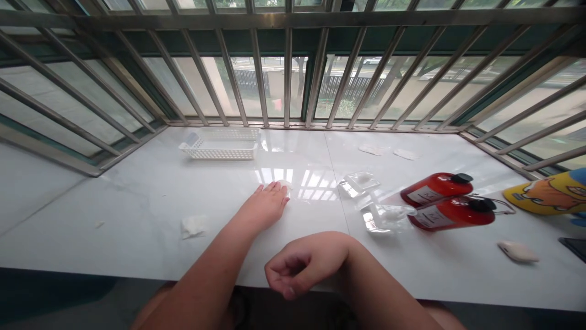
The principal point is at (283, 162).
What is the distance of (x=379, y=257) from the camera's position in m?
0.305

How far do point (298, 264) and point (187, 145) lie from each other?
54.8 centimetres

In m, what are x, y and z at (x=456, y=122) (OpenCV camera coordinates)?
(0.790, -0.245, 0.645)

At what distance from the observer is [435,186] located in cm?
32.2

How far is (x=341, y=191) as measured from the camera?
42.3cm

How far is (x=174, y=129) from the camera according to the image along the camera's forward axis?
689 millimetres

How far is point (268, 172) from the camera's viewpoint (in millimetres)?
1077

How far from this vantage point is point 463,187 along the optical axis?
29.6cm

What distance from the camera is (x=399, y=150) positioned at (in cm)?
56.5

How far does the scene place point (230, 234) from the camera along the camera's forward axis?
250 mm

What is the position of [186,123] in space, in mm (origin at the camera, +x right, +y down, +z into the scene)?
(-481, -257, 696)

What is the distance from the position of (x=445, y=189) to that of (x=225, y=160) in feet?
2.006

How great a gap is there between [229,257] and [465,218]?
436mm

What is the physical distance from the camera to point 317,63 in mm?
445

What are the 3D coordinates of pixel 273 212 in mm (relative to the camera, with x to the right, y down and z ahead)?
(-21, 137, 297)

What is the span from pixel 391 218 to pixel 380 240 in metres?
0.080
